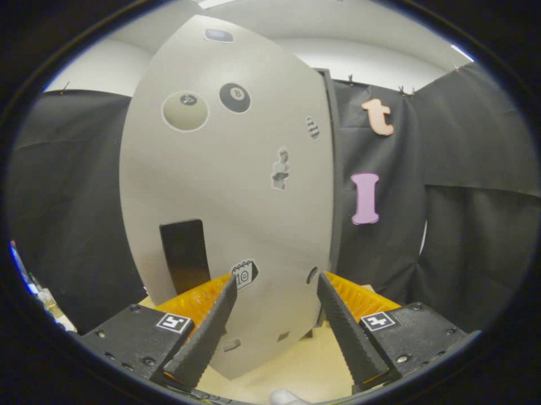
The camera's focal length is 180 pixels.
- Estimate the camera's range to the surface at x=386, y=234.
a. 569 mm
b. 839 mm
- b
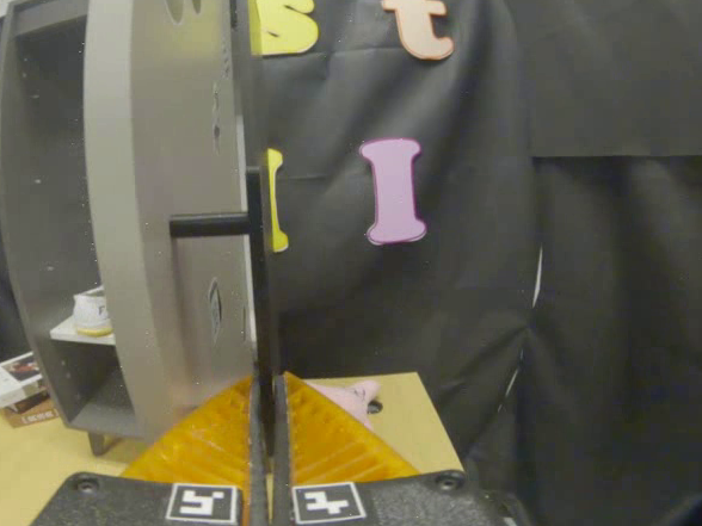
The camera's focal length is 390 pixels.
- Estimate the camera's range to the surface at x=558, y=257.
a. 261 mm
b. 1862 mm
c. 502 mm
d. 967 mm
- d
